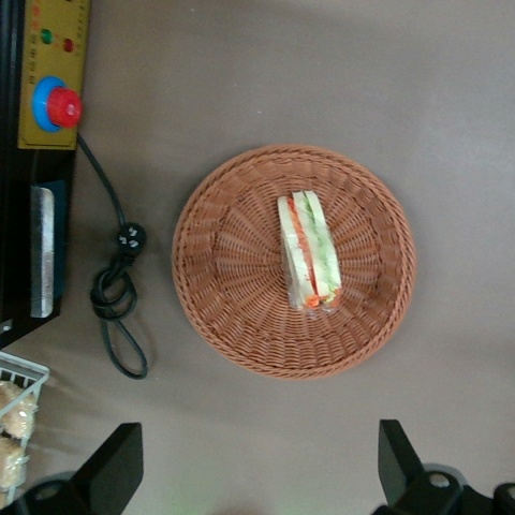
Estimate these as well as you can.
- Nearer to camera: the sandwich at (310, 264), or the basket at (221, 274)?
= sandwich
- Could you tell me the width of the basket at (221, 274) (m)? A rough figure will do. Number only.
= 0.29
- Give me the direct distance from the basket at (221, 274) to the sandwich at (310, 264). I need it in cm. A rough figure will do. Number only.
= 15
